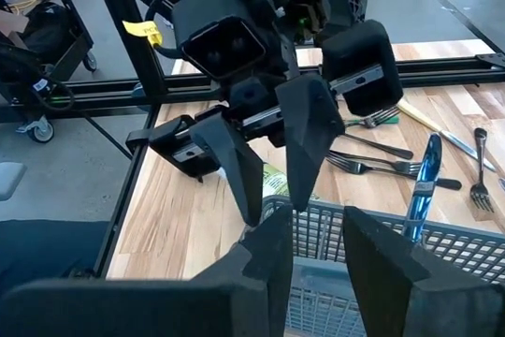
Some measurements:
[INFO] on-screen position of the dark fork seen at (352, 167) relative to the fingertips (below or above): above
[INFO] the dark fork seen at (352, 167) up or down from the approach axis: down
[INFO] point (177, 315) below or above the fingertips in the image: below
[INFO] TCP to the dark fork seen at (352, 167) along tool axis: 14.0 in
